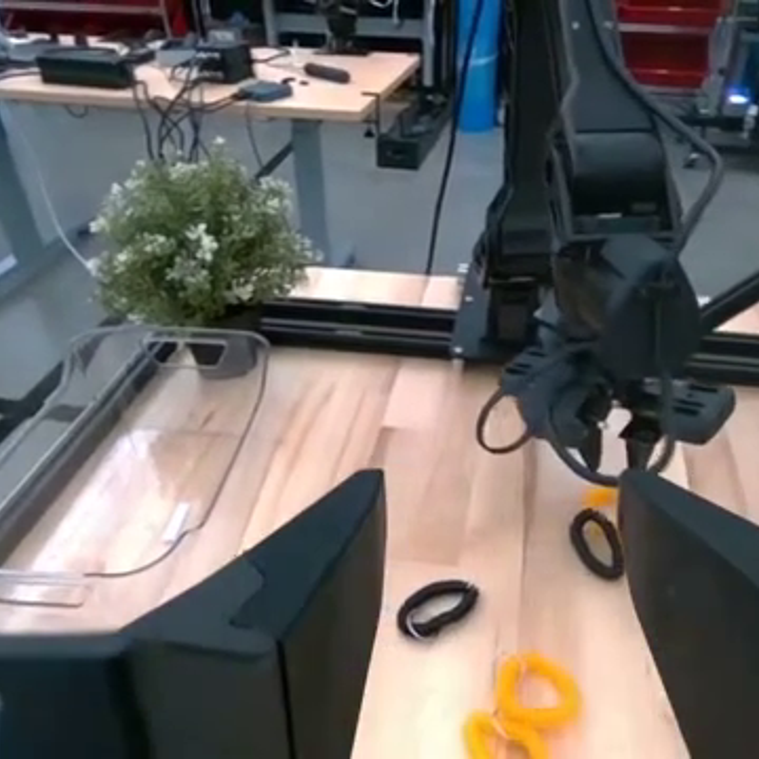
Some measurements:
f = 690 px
From the viewpoint of someone standing in front of the camera but facing away from the lens, on which side, left or right, does the potted plant sit relative to the black spring keychain at [604, 570]?
1: left
2: right
Answer: 1: left
To move the view from the black spring keychain at [604, 570] over to the potted plant, should the frame pan left or right?
1: left
2: right
Answer: 1: left
